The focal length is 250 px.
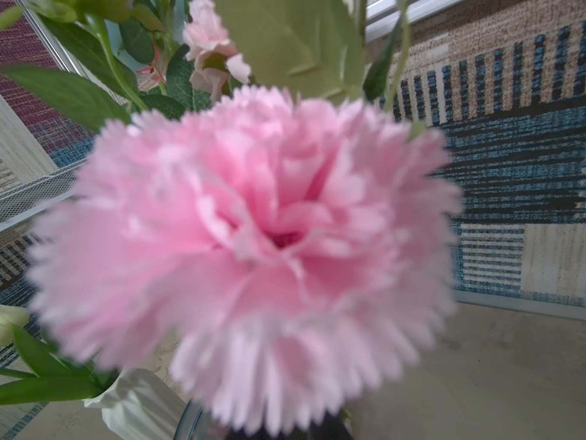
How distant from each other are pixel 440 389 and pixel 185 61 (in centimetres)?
42.3

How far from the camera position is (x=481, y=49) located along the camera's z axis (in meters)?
0.260

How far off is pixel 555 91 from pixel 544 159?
0.225 feet

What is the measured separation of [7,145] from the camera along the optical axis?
0.536 metres

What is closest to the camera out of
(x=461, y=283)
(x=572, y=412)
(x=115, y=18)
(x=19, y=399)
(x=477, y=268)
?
(x=115, y=18)

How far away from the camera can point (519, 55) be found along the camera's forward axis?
0.250m

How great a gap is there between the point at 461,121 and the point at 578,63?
0.096 meters

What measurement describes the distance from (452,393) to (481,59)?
1.171 ft

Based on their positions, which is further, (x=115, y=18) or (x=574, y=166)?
(x=574, y=166)

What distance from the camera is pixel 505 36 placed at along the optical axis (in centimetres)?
24.7

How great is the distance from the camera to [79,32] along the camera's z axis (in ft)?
0.414

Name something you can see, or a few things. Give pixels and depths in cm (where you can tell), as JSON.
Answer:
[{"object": "white ribbed vase", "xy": [134, 407], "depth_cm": 27.3}, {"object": "blurred pink carnation", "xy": [245, 247]}]

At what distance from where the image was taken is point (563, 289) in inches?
13.67

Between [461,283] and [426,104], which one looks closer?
[426,104]

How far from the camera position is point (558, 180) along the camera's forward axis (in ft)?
0.949

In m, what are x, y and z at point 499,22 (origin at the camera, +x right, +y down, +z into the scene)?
(0.201, -0.180, 0.244)

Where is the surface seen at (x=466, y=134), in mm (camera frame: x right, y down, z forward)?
(214, -99, 310)

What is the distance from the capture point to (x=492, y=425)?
272mm
